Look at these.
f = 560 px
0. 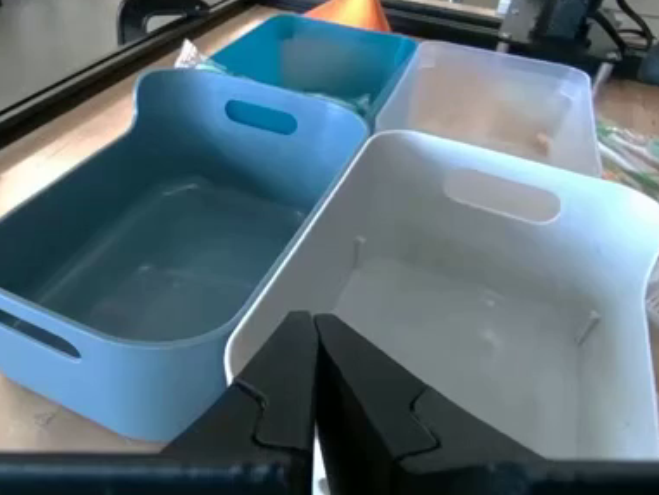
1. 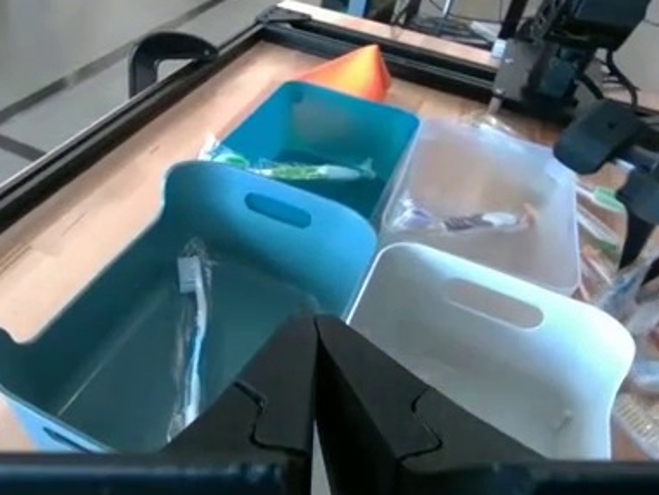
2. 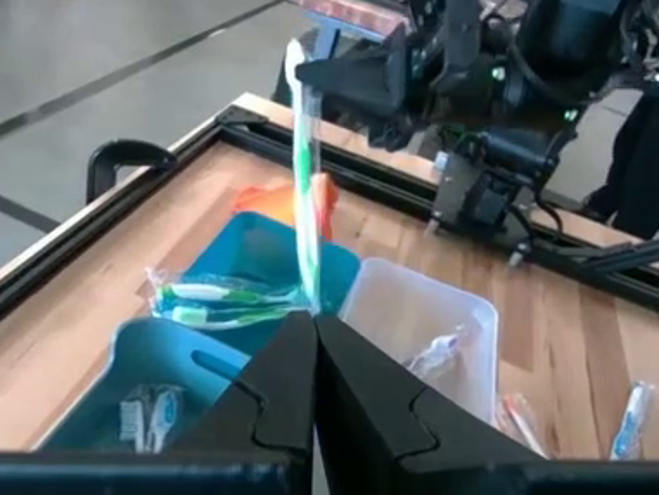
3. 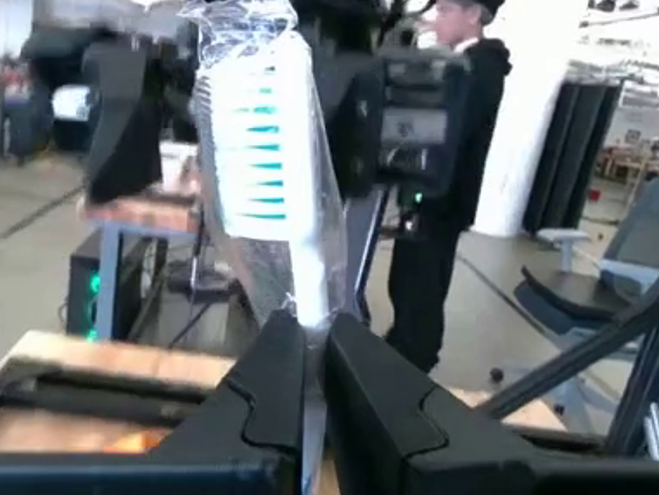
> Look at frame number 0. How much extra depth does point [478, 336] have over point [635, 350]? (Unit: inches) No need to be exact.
3 inches
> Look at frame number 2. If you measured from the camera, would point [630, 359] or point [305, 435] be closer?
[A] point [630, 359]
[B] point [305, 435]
B
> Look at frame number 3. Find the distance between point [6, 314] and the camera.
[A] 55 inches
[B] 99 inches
B
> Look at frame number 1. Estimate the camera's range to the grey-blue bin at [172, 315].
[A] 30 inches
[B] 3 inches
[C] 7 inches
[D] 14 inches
D
